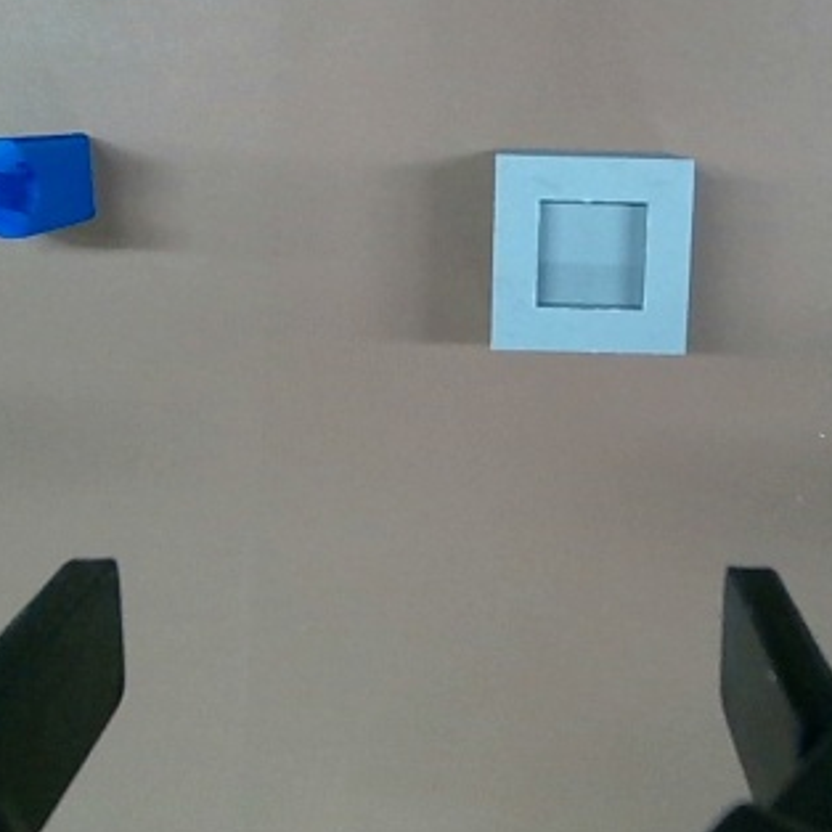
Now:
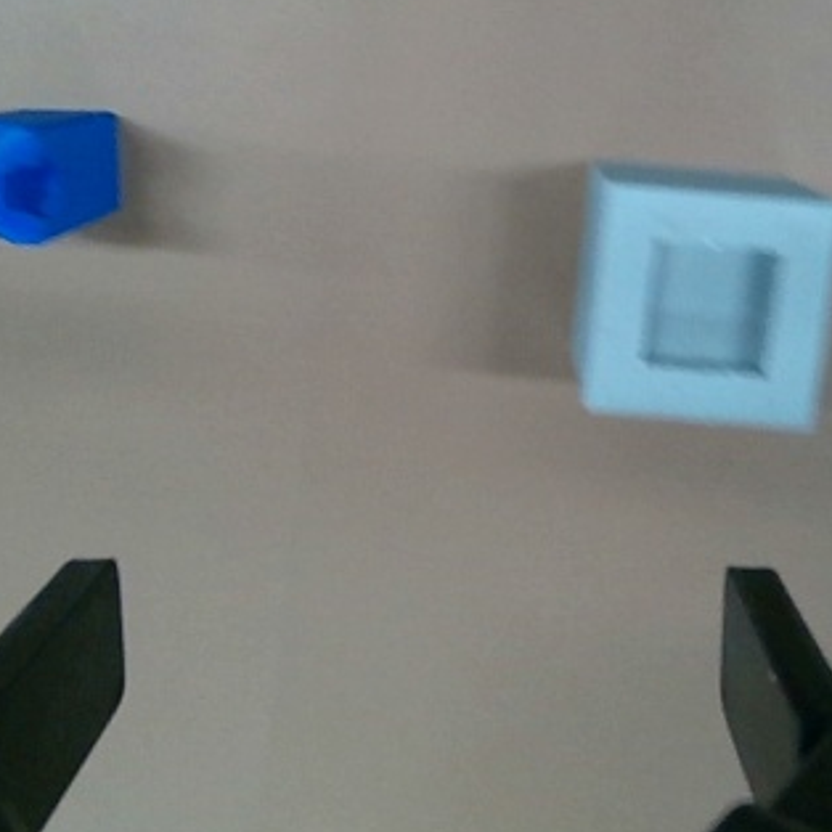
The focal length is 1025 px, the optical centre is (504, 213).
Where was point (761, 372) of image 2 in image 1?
[639, 306]
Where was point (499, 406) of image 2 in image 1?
[433, 369]
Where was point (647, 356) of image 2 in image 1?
[542, 301]
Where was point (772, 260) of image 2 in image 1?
[641, 210]
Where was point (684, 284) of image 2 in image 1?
[569, 237]
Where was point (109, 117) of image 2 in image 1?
[83, 138]
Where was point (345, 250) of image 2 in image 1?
[290, 240]
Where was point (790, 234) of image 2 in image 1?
[654, 186]
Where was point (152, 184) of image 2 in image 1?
[120, 193]
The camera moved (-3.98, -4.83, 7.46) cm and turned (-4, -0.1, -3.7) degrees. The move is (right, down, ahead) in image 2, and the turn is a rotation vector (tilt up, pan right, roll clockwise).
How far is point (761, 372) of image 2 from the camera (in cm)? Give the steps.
Same point in image 1: (639, 306)
Lens distortion: small
With the camera's turn undone = (639, 306) rotated by (4, 0.1, 3.7) degrees = (636, 243)
Disparity in y = 243 − 372 = -129 px
Pixels from centre = 243 − 213 = 30 px
Depth = (focal length × move down − pixels from centre × move ahead) / disparity = (1025 × (-4.83) − 30 × 7.46) / (-129) = (-4950.75 − 223.8) / (-129) = -5174.55 / (-129) = 40.1 cm
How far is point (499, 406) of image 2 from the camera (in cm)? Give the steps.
Same point in image 1: (433, 369)
Lens distortion: small
With the camera's turn undone = (433, 369) rotated by (4, 0.1, 3.7) degrees = (428, 292)
Disparity in y = 292 − 406 = -114 px
Pixels from centre = 292 − 213 = 79 px
Depth = (focal length × move down − pixels from centre × move ahead) / disparity = (1025 × (-4.83) − 79 × 7.46) / (-114) = (-4950.75 − 589.34) / (-114) = -5540.09 / (-114) = 48.6 cm
